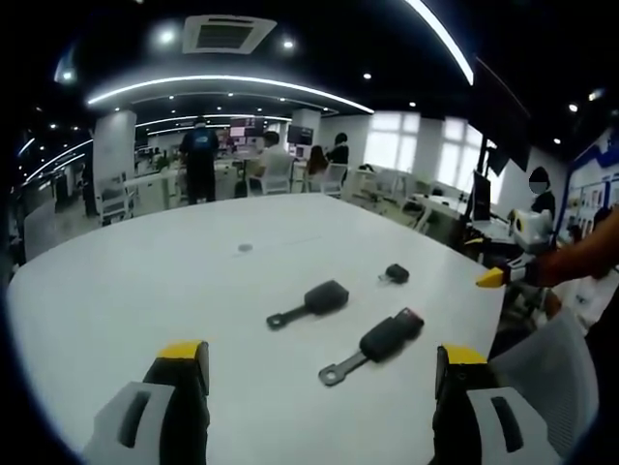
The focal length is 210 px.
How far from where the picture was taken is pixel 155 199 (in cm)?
225.6

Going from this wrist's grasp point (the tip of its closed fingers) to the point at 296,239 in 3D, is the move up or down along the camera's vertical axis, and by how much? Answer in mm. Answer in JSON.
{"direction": "up", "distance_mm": 95}

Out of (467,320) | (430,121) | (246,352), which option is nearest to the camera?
(246,352)

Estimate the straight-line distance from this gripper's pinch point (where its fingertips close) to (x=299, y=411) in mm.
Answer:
154

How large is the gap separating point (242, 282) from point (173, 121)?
6.714 metres

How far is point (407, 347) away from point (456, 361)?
254mm

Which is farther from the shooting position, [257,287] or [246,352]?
[257,287]

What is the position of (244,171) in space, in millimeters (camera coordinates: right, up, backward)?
(-1210, 1310, -3047)

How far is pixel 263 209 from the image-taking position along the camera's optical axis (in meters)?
0.879

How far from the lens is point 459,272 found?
0.530 metres

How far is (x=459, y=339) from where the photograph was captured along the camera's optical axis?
297mm

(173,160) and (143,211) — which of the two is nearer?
(143,211)

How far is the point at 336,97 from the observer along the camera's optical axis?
155.90 inches

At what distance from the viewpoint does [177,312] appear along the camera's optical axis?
298mm

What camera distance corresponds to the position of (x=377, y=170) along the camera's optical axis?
4.598 m

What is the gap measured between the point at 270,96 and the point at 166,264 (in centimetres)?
570.2

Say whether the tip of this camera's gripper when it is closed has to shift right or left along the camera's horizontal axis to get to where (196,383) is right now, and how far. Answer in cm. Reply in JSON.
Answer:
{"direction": "left", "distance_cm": 5.3}

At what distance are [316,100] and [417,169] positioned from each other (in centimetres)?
324.7

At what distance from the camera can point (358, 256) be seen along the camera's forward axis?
56.5cm

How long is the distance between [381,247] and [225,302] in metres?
0.484

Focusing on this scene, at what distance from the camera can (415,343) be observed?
0.974 feet

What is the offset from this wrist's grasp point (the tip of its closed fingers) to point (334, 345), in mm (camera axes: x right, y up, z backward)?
(22, -85, -176)

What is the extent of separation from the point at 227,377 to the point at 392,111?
5.521 meters

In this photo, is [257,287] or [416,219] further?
[416,219]

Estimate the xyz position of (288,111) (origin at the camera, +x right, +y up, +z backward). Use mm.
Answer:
(-944, 4523, -5497)

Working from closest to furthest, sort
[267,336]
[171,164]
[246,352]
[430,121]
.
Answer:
[246,352]
[267,336]
[171,164]
[430,121]

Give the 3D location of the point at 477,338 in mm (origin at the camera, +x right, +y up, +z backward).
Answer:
(321, -174, -293)
